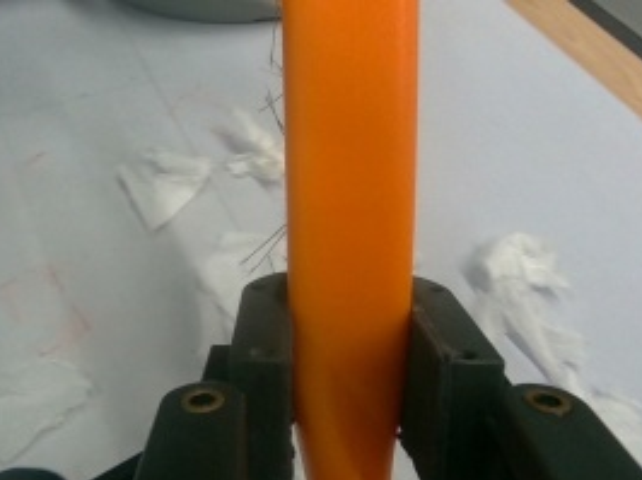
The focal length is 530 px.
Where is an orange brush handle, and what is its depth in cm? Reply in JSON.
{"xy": [348, 39], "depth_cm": 7.9}
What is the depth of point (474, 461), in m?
0.08
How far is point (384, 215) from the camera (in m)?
0.08
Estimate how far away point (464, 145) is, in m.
0.33
